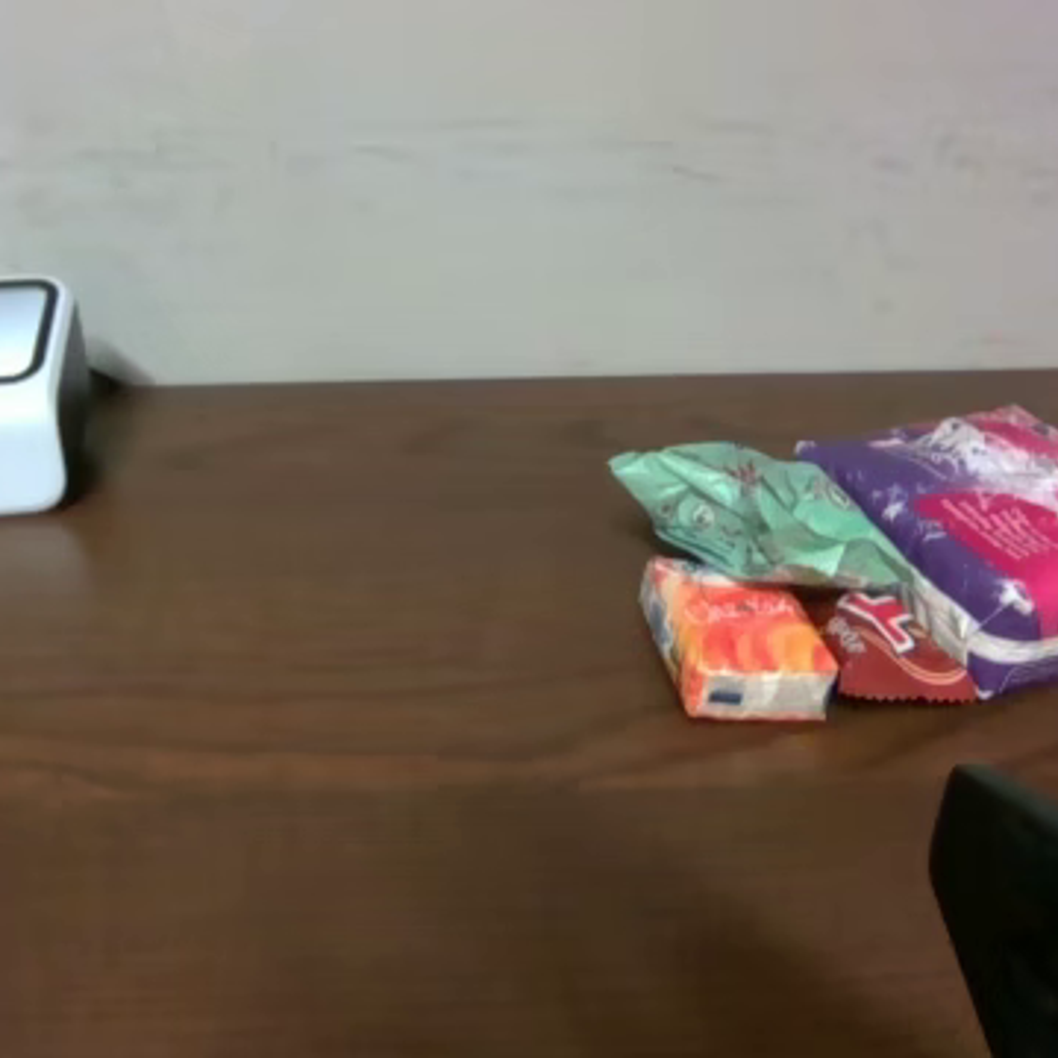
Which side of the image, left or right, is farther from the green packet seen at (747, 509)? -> left
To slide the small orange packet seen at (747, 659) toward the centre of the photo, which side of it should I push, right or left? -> right
